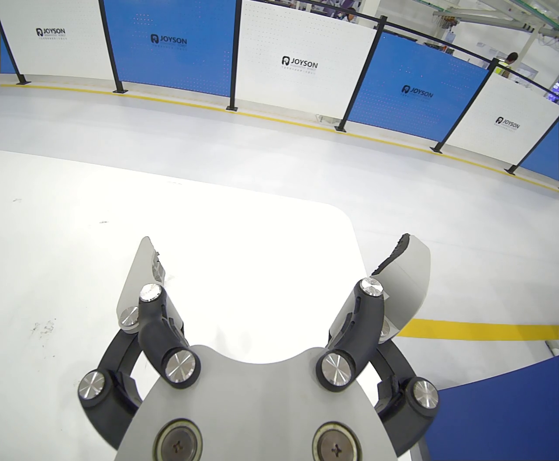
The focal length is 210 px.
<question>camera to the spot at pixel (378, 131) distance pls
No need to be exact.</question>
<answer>Roughly 8 feet.</answer>
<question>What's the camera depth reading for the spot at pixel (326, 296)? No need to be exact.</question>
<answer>Roughly 1 foot.</answer>
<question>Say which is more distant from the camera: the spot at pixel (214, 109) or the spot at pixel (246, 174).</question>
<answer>The spot at pixel (214, 109).</answer>
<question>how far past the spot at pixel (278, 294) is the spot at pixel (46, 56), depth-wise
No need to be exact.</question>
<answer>Roughly 6 feet.</answer>
